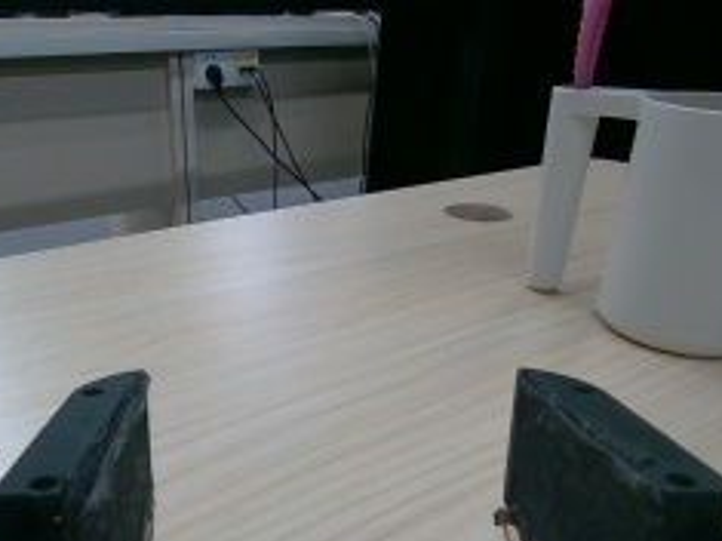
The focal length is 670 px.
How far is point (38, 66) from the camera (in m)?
1.327
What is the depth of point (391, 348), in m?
0.290
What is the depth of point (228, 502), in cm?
20.2
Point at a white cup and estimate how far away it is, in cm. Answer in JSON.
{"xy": [720, 216], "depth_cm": 25.1}
